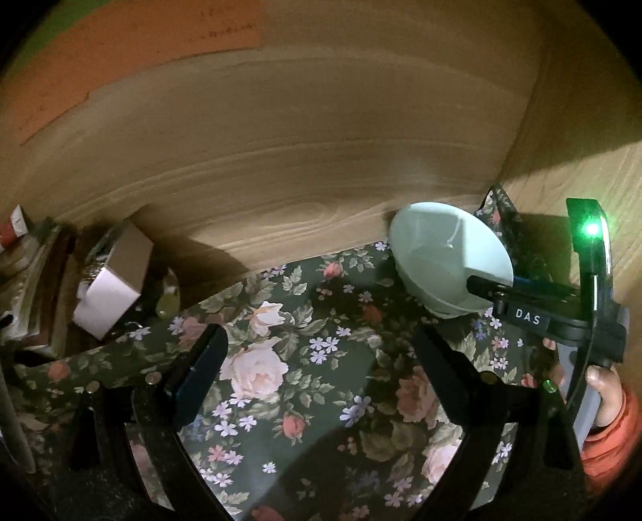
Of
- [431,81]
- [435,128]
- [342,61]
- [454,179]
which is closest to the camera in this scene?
[342,61]

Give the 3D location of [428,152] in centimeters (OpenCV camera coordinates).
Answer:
(10.8, -10.7, 21.5)

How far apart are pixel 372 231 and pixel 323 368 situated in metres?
0.16

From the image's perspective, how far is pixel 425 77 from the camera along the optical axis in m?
0.15

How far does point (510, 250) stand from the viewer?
0.903 feet

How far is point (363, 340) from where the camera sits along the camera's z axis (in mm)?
206

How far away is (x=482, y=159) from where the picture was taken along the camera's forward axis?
243 mm

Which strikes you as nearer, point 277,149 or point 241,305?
point 277,149

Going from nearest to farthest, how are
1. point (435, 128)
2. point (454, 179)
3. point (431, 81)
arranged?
1. point (431, 81)
2. point (435, 128)
3. point (454, 179)

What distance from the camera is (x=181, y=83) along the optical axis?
10.5 centimetres

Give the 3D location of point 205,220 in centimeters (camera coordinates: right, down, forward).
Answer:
(-9.9, -3.2, 19.3)

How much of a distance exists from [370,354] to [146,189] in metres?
0.23

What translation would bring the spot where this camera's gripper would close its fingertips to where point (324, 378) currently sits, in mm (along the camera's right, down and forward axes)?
(3, 62, 51)

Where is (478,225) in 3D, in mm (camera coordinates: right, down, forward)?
(186, -39, 249)

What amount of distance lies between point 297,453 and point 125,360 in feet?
0.46

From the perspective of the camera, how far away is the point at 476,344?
0.20 meters

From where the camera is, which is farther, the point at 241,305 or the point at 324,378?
the point at 241,305

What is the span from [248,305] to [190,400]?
154 millimetres

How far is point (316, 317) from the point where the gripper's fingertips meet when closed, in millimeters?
95

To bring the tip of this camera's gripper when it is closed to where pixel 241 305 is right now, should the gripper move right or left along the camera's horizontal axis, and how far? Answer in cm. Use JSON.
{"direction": "left", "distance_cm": 7.2}

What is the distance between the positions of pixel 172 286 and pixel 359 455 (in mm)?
194

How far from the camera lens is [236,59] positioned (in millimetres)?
107

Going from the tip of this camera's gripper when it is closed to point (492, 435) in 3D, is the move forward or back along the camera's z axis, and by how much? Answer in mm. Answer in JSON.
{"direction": "back", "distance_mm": 89}

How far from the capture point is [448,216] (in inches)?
10.35

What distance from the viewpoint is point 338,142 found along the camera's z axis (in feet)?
0.60

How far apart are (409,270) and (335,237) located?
9.1 cm

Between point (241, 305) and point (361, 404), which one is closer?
point (361, 404)
